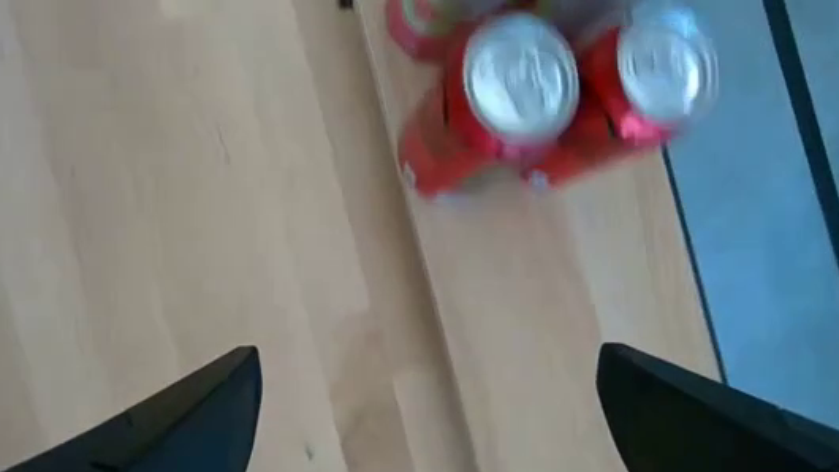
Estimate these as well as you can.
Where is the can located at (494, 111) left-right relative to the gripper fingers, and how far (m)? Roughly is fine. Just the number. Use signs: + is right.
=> 0.04
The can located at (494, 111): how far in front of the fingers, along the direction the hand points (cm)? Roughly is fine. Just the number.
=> 14
